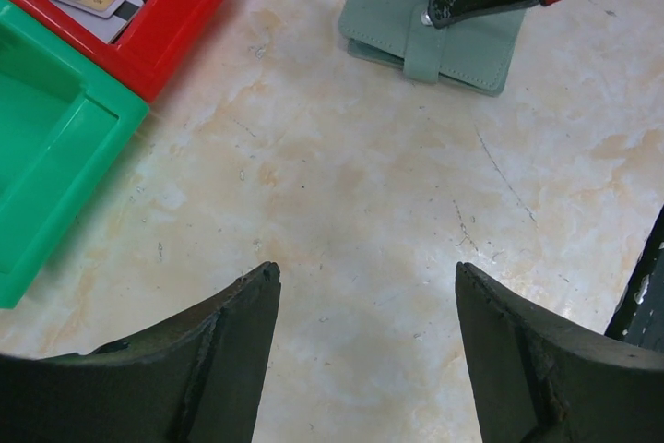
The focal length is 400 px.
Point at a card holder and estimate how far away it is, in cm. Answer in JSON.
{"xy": [458, 54], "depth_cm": 24.7}
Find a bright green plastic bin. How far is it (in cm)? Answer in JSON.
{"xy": [21, 189], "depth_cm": 18.1}
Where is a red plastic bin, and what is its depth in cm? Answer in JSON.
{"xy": [140, 60], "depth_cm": 20.8}
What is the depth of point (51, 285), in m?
0.212
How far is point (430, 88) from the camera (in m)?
0.256
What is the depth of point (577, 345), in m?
0.074
